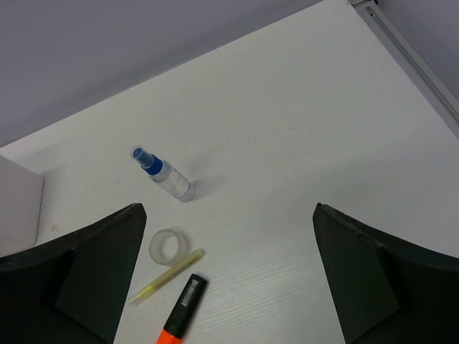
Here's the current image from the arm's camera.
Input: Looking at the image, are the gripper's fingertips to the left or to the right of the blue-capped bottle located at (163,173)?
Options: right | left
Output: right
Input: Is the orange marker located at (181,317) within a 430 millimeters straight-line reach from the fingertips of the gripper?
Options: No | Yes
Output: Yes
